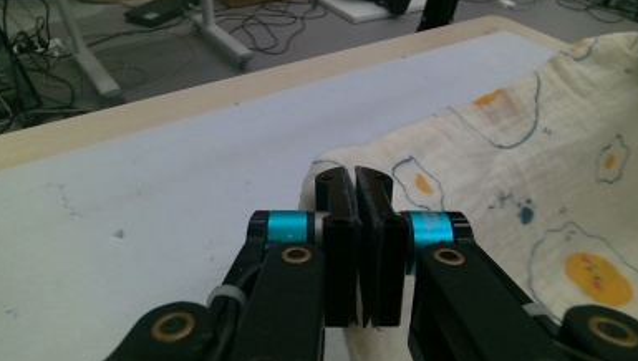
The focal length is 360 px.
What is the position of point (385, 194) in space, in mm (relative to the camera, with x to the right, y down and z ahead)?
(16, 4, 89)

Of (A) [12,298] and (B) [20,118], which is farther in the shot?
(B) [20,118]

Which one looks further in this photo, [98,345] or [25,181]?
[25,181]

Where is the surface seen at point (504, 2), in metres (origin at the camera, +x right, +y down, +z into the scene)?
(1.313, -1.261, 2.546)

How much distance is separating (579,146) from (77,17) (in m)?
2.339

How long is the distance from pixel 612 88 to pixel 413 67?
0.640 ft

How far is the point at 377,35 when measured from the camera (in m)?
1.994

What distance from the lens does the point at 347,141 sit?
0.951ft

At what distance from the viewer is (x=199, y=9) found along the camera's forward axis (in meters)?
1.994

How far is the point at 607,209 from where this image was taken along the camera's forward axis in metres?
0.226

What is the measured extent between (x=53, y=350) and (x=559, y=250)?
27.3 centimetres

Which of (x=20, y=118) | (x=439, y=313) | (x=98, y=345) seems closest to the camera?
(x=439, y=313)

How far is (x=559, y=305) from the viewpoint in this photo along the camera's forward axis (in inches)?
7.84

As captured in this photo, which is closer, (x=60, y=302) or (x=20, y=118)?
(x=60, y=302)

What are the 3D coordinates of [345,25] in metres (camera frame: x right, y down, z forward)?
(0.151, -0.886, 2.058)

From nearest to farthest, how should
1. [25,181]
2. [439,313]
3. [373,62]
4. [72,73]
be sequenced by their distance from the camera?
[439,313] < [25,181] < [373,62] < [72,73]

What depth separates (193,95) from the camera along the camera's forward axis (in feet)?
1.106

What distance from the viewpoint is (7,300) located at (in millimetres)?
178

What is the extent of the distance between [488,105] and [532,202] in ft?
0.202

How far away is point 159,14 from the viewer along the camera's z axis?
1.866m

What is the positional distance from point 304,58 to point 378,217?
1765 mm

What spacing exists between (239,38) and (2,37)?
960 mm

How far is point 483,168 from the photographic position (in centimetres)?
18.8
